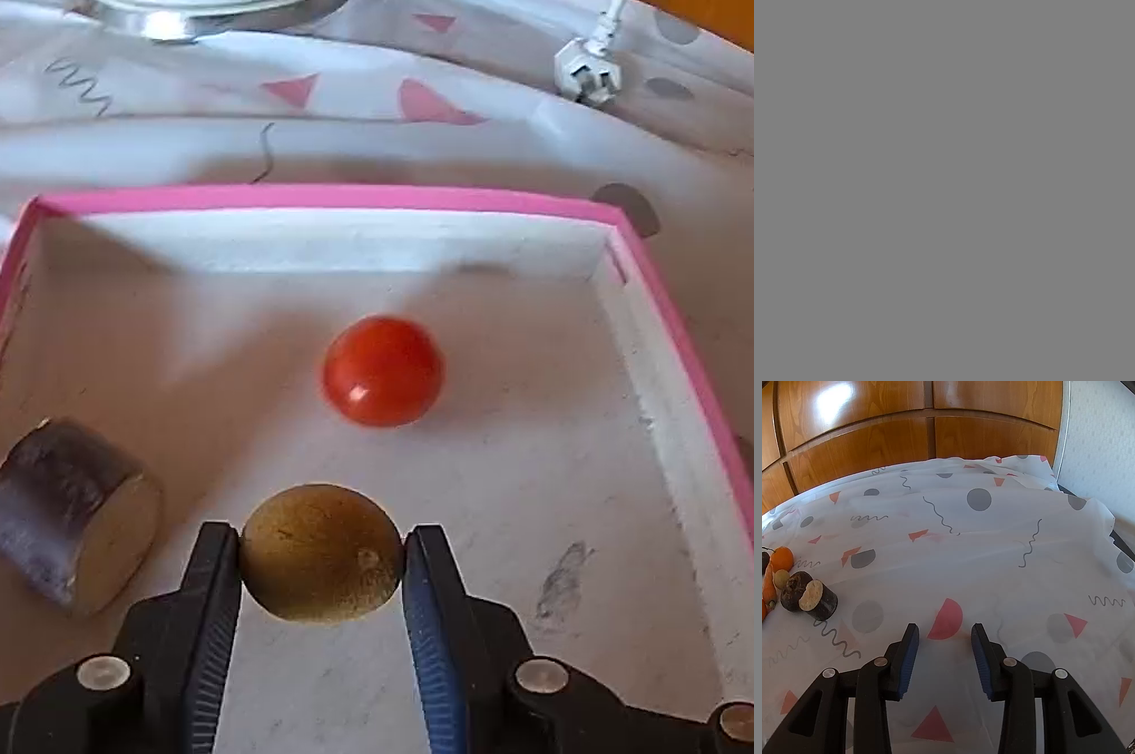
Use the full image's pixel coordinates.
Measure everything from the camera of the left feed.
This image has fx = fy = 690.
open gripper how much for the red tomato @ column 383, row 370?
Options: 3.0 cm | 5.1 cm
3.0 cm
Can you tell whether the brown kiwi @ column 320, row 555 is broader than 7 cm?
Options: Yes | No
No
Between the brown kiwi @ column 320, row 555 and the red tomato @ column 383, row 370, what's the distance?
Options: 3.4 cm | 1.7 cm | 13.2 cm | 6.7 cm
6.7 cm
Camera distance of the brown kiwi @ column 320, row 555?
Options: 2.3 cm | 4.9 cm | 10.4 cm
10.4 cm
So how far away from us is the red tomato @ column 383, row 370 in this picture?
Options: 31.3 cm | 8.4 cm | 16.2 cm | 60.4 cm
16.2 cm
